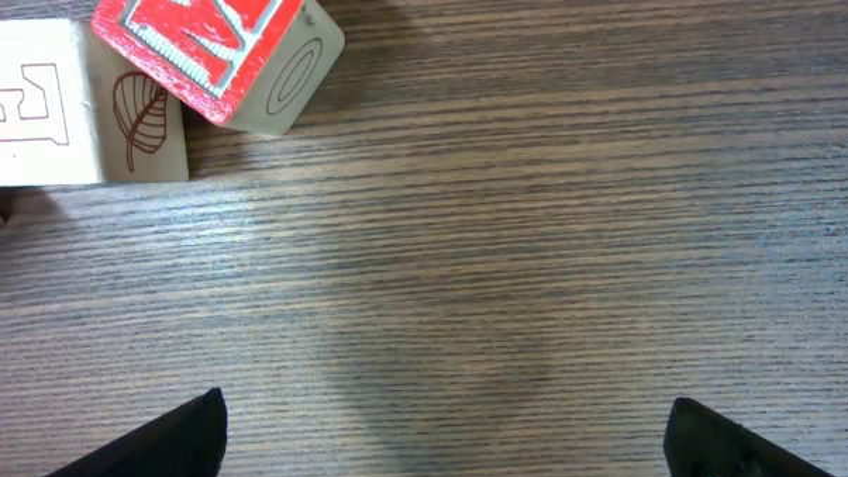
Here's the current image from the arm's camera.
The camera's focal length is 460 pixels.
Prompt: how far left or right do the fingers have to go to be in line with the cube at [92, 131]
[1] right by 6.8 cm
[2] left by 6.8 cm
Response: 2

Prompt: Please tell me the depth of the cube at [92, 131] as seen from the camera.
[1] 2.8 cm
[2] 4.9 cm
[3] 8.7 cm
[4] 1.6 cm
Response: 3

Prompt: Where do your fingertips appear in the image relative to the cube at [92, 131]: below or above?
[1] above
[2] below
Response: 2

